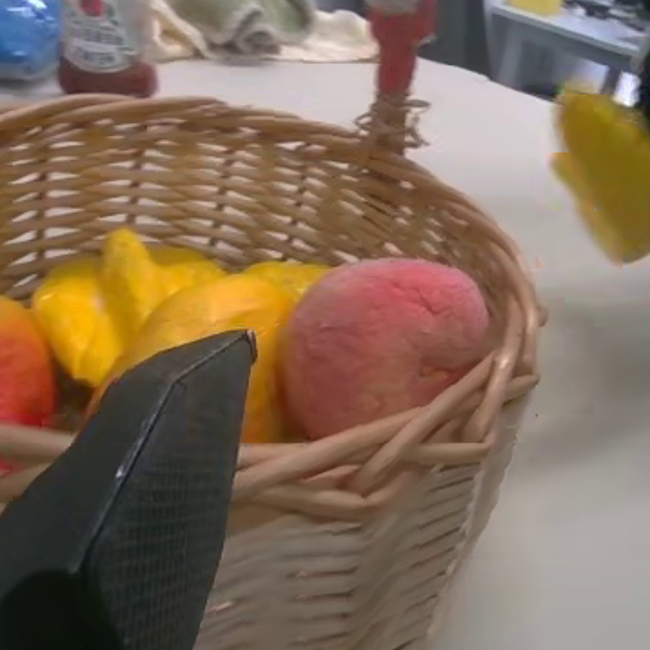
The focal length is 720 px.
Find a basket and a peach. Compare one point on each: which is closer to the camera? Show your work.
Basket: pixel (356, 523), depth ≈ 14.6 cm
Peach: pixel (385, 333), depth ≈ 17.9 cm
Depths: 14.6 < 17.9
Closer: basket
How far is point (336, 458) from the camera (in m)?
0.136
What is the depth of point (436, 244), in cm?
26.2
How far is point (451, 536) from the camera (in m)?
0.177
